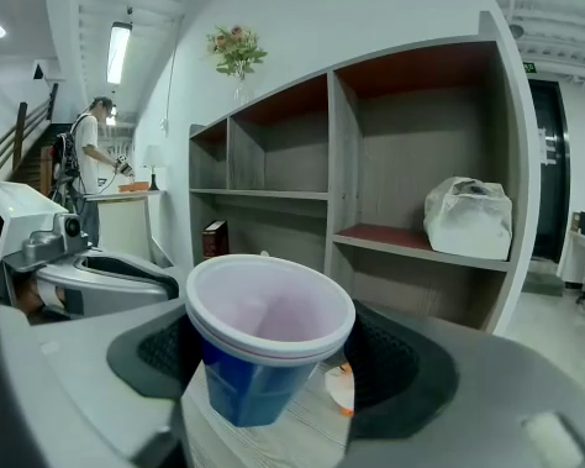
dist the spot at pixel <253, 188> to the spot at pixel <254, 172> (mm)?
I get 49 mm.
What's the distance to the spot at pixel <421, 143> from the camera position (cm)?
Somewhere near 28.5 cm.
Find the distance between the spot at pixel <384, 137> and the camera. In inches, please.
Roughly 12.8 in.
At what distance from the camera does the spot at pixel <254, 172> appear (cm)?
I'd say 52.8 cm.
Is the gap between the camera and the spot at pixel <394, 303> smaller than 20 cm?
No
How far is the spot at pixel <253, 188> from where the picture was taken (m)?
The camera is 0.538 m from the spot at pixel <253, 188>.
